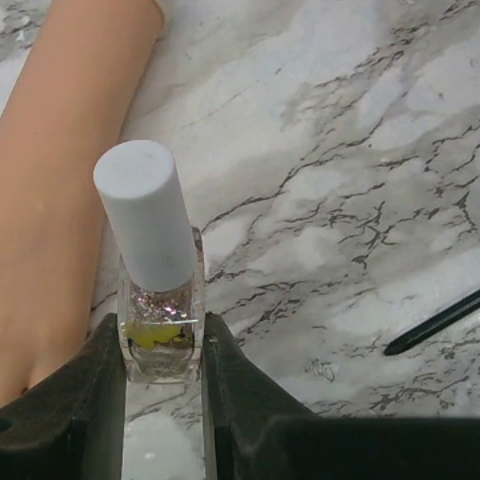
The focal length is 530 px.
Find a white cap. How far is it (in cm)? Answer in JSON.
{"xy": [138, 183], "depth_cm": 9.4}
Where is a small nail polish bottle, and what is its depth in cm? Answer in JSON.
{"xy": [162, 270], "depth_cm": 10.9}
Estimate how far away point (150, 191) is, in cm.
9.3
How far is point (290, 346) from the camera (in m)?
0.191
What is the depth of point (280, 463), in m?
0.043
